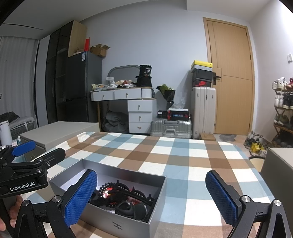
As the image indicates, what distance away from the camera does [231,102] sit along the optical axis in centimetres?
185.5

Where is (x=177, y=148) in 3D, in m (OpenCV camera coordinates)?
(0.110, 0.105, 0.447)

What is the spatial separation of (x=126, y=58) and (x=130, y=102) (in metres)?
0.951

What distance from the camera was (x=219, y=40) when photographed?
5.568 feet

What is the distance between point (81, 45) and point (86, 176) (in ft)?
9.652

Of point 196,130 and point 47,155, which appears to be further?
point 196,130

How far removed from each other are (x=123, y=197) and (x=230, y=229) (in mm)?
187

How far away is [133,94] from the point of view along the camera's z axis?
1715mm

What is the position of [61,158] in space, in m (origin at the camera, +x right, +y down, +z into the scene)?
(-0.117, 0.051, 0.146)

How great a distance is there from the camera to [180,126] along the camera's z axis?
1.408 meters

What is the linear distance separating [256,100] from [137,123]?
2109 mm

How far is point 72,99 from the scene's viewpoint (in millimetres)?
1960

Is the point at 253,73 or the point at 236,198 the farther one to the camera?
the point at 253,73

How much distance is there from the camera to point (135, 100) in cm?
173.9

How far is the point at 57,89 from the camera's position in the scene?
2.080m

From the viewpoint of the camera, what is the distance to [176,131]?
142.8 cm

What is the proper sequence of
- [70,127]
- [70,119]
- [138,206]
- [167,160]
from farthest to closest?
[70,119] → [70,127] → [167,160] → [138,206]
